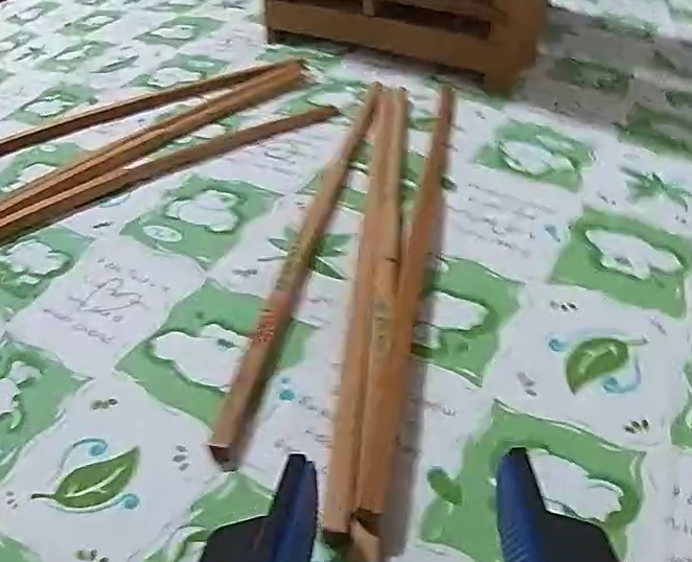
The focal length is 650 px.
**what is distance of the spot at pixel 185,478 to the camera
Measure in cm. Answer in JSON.**
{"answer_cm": 14.7}

**From where this photo was taken, how far away is the spot at pixel 220,447 (cm)? Answer in JSON.**
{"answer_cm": 15.0}

**Can you tell me which is farther away, the spot at pixel 466,102 or the spot at pixel 264,365? Answer in JSON.**
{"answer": "spot at pixel 466,102"}

**If you measured from the camera, would the spot at pixel 513,520 or the spot at pixel 128,447 be closer? Answer in JSON.**
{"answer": "spot at pixel 513,520"}

**Estimate the distance that separates the spot at pixel 220,447 and the spot at pixel 128,447. Measure in cm. Answer in JSON.**
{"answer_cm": 2.6}

